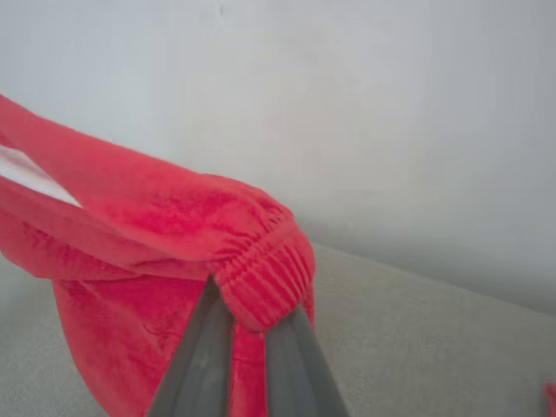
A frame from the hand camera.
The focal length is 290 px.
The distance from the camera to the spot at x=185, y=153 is 60.2 cm.
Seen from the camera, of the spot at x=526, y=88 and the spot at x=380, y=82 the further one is the spot at x=380, y=82.
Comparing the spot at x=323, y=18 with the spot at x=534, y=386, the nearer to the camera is the spot at x=534, y=386.
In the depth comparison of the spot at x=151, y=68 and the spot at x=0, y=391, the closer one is the spot at x=0, y=391.
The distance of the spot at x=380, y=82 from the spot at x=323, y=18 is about 9.3 cm.
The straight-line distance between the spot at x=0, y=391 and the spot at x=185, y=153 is 47.8 cm.
